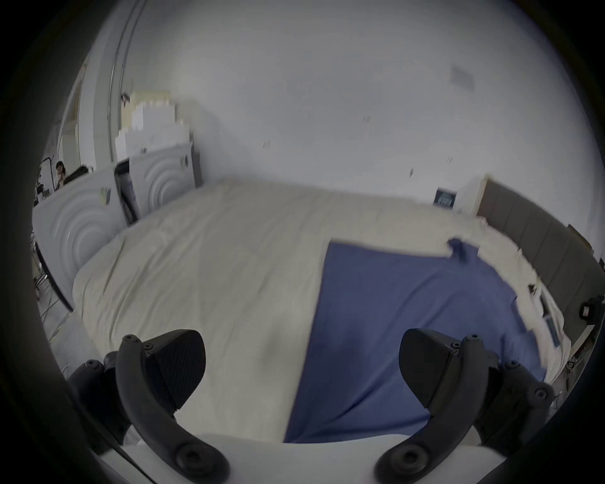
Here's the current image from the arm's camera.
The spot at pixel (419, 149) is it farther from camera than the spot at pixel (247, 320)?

yes

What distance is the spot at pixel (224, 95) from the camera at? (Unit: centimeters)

92.0 cm

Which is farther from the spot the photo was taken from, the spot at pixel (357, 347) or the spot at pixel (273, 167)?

the spot at pixel (273, 167)

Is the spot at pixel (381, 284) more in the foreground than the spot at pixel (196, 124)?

yes

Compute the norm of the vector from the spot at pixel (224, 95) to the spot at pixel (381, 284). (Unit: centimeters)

148.4 cm

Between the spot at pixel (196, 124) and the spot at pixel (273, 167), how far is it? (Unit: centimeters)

79.6 cm

